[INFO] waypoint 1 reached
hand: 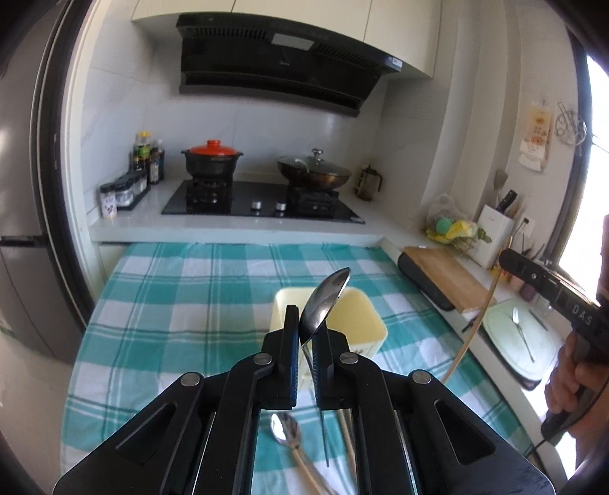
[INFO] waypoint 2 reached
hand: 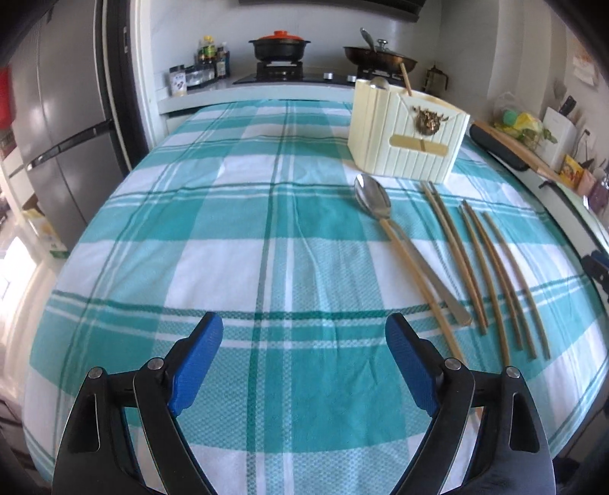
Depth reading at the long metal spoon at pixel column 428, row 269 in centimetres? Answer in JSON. {"answer_cm": 19.7}
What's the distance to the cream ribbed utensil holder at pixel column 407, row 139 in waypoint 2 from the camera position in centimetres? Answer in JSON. {"answer_cm": 26.9}
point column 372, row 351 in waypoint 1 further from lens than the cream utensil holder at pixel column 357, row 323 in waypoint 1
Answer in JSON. {"answer": false}
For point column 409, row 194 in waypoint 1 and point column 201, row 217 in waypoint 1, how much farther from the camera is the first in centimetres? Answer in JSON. {"answer_cm": 29.3}
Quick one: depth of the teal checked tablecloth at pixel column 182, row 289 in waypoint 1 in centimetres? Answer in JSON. {"answer_cm": 49.1}
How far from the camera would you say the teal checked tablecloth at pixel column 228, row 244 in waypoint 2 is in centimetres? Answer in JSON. {"answer_cm": 21.2}
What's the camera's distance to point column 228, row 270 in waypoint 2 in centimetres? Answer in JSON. {"answer_cm": 19.2}
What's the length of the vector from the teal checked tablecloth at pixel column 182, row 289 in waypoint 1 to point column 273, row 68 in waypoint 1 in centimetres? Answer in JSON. {"answer_cm": 92.9}
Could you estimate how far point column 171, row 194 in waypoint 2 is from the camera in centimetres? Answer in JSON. {"answer_cm": 26.7}
